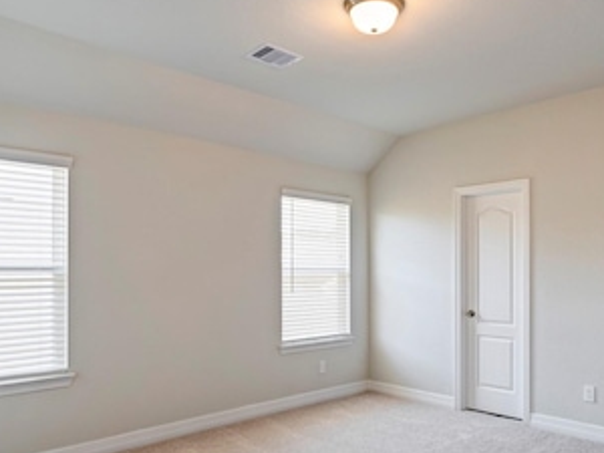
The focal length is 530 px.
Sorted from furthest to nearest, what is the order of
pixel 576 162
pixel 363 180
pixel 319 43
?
pixel 363 180, pixel 576 162, pixel 319 43

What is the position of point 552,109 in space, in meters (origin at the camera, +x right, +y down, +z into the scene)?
(2.18, -1.00, 4.45)

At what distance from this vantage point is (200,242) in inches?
187

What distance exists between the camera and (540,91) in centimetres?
429

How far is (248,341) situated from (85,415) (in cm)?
148

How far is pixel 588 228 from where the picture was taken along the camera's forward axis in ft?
13.6

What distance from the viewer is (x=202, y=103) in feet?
14.7

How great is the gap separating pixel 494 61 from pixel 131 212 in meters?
2.95

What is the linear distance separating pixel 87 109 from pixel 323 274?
2666mm

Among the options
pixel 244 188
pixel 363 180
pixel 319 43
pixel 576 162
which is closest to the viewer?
pixel 319 43

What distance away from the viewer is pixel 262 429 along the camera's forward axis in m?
4.55

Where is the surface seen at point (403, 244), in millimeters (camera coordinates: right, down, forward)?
(1126, 206, 5654)

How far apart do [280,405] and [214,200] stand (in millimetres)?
2053

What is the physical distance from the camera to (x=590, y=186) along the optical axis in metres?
4.16

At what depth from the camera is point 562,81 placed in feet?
13.3

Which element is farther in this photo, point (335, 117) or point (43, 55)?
point (335, 117)

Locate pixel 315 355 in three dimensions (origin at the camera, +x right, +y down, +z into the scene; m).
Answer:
(0.17, 1.35, 5.47)

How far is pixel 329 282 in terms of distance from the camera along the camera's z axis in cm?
570

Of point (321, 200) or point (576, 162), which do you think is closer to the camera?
point (576, 162)

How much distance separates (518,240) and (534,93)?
50.1 inches

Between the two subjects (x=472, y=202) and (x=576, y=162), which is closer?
(x=576, y=162)

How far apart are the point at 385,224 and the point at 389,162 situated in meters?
0.69

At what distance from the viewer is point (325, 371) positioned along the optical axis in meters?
5.53
